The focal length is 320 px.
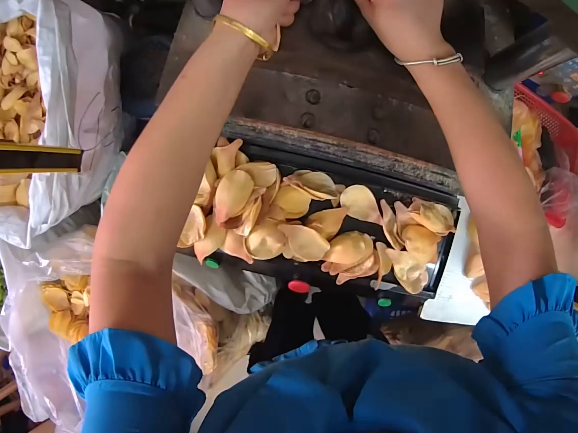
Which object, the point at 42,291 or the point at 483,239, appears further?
the point at 42,291

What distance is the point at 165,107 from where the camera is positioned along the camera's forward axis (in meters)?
0.23

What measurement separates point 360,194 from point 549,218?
0.44 metres

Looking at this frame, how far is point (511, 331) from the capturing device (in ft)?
0.65

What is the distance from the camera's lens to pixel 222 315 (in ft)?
2.42

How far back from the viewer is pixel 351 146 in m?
0.42

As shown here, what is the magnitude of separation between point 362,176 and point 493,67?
0.28m

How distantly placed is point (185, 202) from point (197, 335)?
40.7 cm

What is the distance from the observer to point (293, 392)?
0.20 metres

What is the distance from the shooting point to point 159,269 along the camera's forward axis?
0.24 metres

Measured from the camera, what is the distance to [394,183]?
0.49 meters

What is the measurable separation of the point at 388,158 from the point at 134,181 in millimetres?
335

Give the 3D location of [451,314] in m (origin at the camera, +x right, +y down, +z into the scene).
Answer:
(0.342, 0.203, 0.572)

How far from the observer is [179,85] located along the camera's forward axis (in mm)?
223

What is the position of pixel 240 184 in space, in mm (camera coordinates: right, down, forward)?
(-73, -48, 467)

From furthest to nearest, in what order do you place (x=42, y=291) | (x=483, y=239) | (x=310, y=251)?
(x=42, y=291), (x=310, y=251), (x=483, y=239)

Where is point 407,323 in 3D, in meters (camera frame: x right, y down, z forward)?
(0.389, 0.347, 0.930)

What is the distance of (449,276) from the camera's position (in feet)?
1.87

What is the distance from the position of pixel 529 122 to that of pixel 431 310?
428 mm

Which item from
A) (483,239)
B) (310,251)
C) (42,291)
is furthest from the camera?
(42,291)

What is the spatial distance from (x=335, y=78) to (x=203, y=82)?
7.93 inches

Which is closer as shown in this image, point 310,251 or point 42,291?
point 310,251
